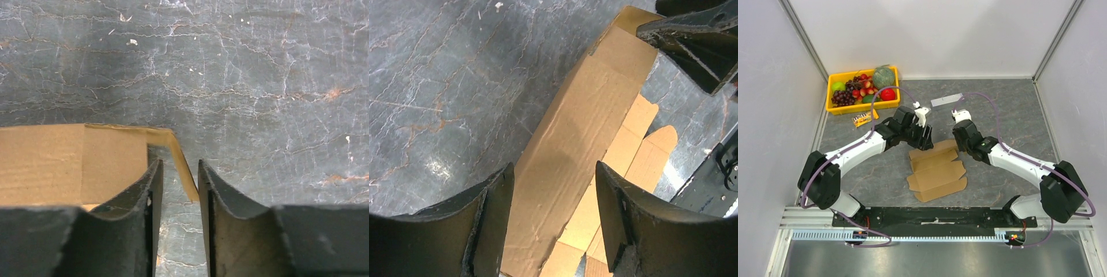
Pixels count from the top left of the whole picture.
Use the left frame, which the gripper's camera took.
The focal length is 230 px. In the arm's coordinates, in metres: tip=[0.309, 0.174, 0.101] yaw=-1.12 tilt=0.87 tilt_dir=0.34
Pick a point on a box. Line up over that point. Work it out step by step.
Box: at (57, 161)
Where the gripper would land: (170, 154)
Gap right in the image ~ -0.074 m
Gap up in the image ~ 0.006 m (measured parallel to the ground, though from here the point appears below the landing spot)
Image right, in the arm's axes = (cos(yaw), sin(yaw)) = (cos(-1.12), sin(-1.12)) = (0.436, -0.900)
Image up, in the arm's axes = (-sin(yaw), cos(yaw)) = (0.900, 0.436)
Move = gap right * image right + gap up * image up = -0.074 * (0.436, -0.900) + 0.006 * (0.900, 0.436) = (-0.027, 0.069) m
New position = tip + move = (0.309, 0.174) + (-0.027, 0.069) = (0.282, 0.243) m
Length of the move = sqrt((-0.027)**2 + 0.069**2) = 0.074 m
Already lined up (within 0.02 m)? 0.074 >= 0.02, so no
